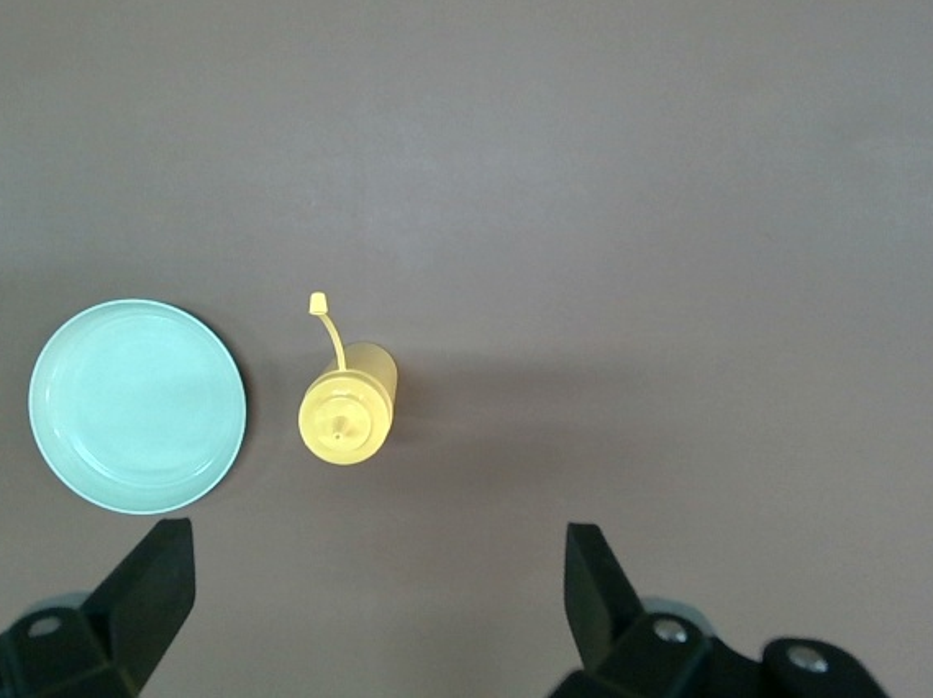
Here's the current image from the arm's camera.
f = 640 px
Where does the yellow plastic squeeze bottle sit laterally compared with the fingertips?
[A] right: 3.8 centimetres
[B] left: 3.8 centimetres
[B]
What's the along-axis gap between the gripper tips and the yellow plastic squeeze bottle?
[A] 25.1 centimetres
[B] 17.2 centimetres
[A]
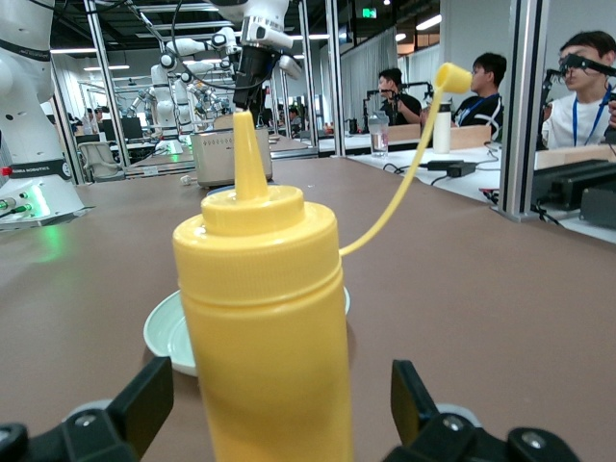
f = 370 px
Where does the plate at 166,331 sit laterally compared with the fingertips?
[A] right: 12.7 centimetres
[B] left: 12.7 centimetres
[B]
What's the along-axis gap between the gripper tips and the plate at 166,331?
[A] 19.1 centimetres
[B] 11.6 centimetres
[A]
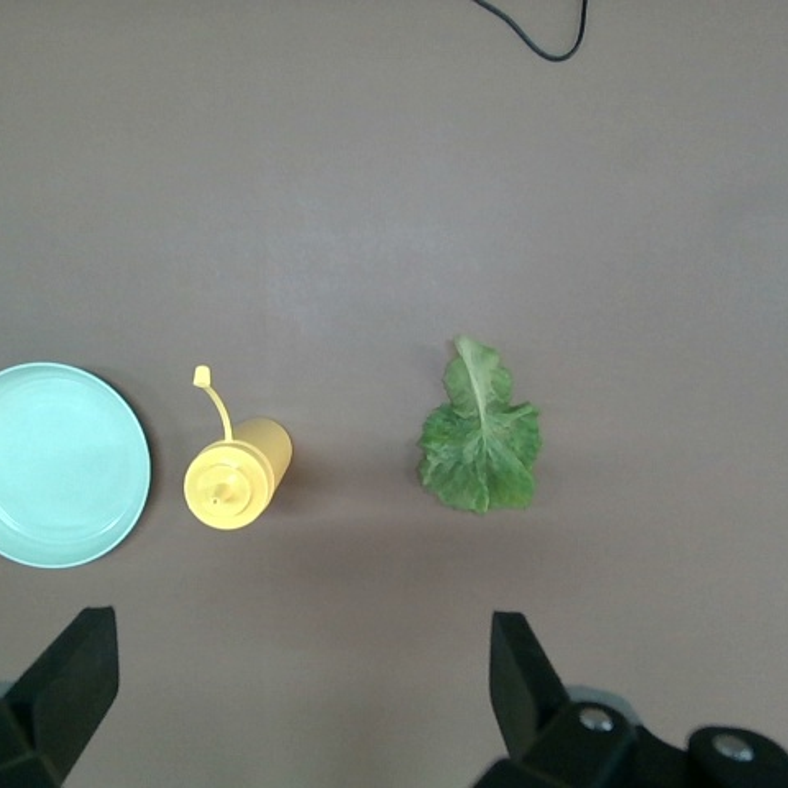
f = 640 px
Where does the yellow squeeze bottle sit laterally compared with the fingertips?
[A] right: 6.9 centimetres
[B] left: 6.9 centimetres
[B]
What's the along-axis gap between the gripper tips and the yellow squeeze bottle?
[A] 55.0 centimetres
[B] 27.9 centimetres
[B]
